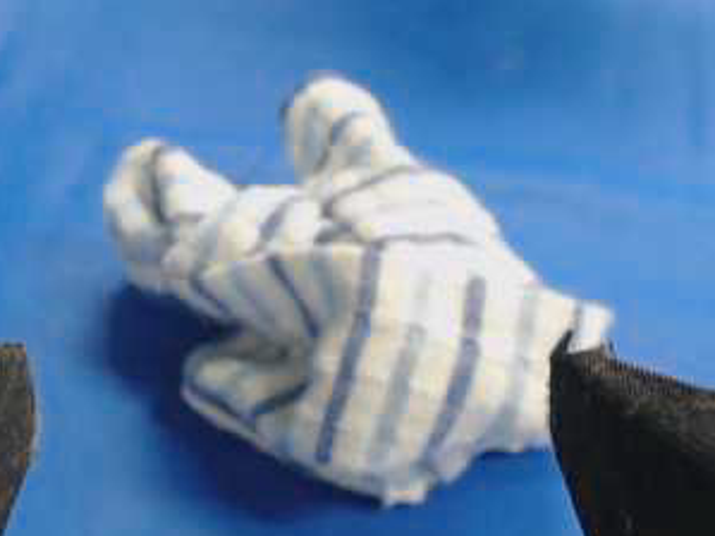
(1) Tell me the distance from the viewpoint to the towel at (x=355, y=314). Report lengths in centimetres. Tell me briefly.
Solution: Roughly 39.1 cm from the viewpoint.
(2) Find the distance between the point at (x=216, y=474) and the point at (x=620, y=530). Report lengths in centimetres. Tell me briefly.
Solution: 29.2 cm
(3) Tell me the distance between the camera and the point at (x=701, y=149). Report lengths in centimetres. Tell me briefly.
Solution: 54.6 cm or so.
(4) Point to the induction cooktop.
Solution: I can't see the induction cooktop here.
